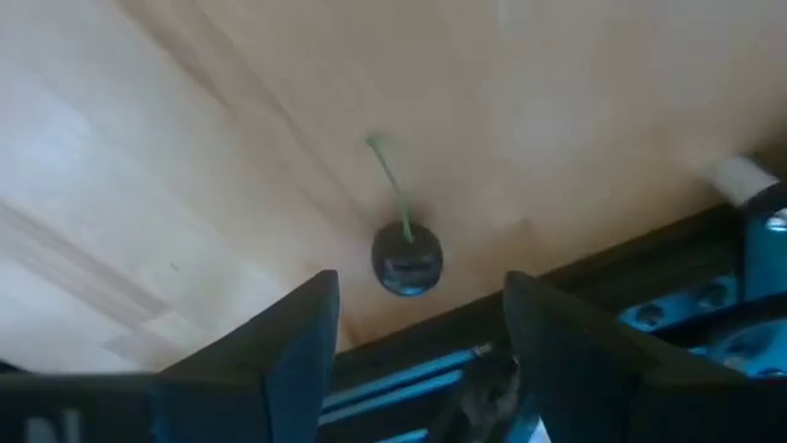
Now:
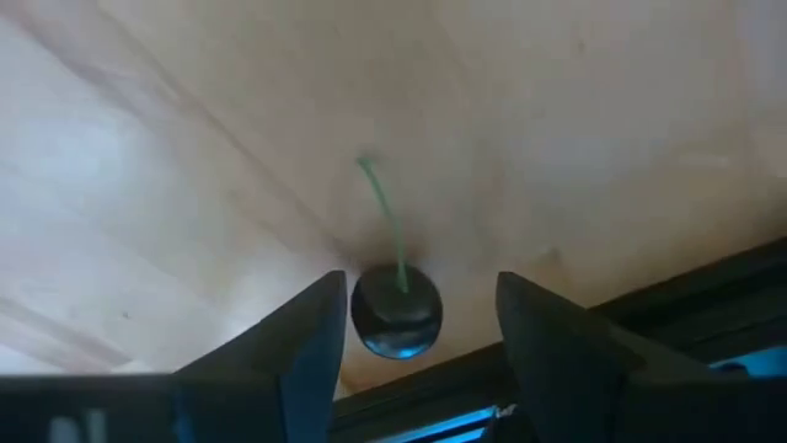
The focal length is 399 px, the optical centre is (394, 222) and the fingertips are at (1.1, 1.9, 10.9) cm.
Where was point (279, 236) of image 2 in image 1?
[314, 201]
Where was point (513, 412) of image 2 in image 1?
[490, 350]
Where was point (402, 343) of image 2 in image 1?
[411, 282]
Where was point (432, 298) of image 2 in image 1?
[434, 246]
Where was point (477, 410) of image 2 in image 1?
[461, 350]
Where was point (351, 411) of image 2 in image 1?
[353, 357]
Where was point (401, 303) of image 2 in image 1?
[408, 251]
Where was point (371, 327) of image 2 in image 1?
[386, 270]
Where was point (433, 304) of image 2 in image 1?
[435, 251]
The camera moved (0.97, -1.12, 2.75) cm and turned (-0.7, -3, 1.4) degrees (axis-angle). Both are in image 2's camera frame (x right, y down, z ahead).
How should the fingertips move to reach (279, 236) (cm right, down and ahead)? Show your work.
Match in image 1: (314, 201)
Lens distortion: small
Corrected for the turn = (314, 201) rotated by (0.7, 3, -1.4) degrees = (335, 198)
Shift in x = 335 - 279 = 56 px
Pixels from centre = 335 - 394 = -59 px
Depth = (focal length × move right - pixels from centre × move ahead) / shift = (399 × 0.97 - (-59) × 2.75) / 56 = (387.03 - (-162.25)) / 56 = 549.28 / 56 = 9.8 cm
Right of the camera = (x - centre x) × depth / focal length = (279 - 394) × 9.8 / 399 = -2.8 cm
Down from the camera = (y - centre y) × depth / focal length = (236 - 222) × 9.8 / 399 = 0.3 cm
From the fingertips = (right, down, depth) - fingertips = (-2.8, 0.3, 9.8) - (1.1, 1.9, 10.9) = (-3.9, -1.6, -1.1) cm
Between the fingers? maybe
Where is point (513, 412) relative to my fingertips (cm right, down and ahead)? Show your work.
Match in image 1: (490, 350)
Lens distortion: small
Corrected for the turn = (490, 350) rotated by (0.7, 3, -1.4) degrees = (515, 344)
Shift in y = 344 - 412 = -68 px
Pixels from centre = 344 - 222 = 122 px
Depth = (focal length × move down - pixels from centre × move ahead) / shift = (399 × (-1.12) - 122 × 2.75) / (-68) = (-446.88 - 335.5) / (-68) = -782.38 / (-68) = 11.5 cm
Right of the camera = (x - centre x) × depth / focal length = (513 - 394) × 11.5 / 399 = 3.4 cm
Down from the camera = (y - centre y) × depth / focal length = (412 - 222) × 11.5 / 399 = 5.5 cm
From the fingertips = (right, down, depth) - fingertips = (3.4, 5.5, 11.5) - (1.1, 1.9, 10.9) = (2.3, 3.6, 0.6) cm
Between the fingers? no
